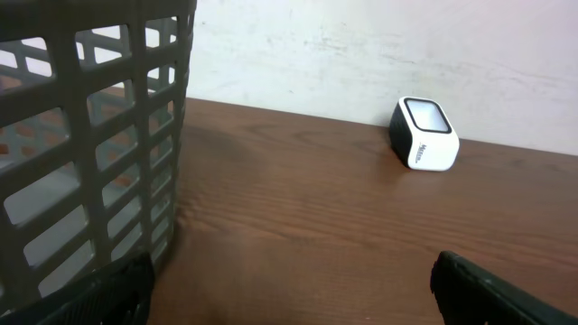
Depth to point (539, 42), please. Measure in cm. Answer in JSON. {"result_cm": 54.2}
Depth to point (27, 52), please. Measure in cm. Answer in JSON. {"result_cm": 23.0}
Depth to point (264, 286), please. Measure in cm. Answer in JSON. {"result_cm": 26.6}
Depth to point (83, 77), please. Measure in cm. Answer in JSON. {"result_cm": 10.2}
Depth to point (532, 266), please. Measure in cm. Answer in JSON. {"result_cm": 34.8}
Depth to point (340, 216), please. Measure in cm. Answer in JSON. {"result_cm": 36.5}
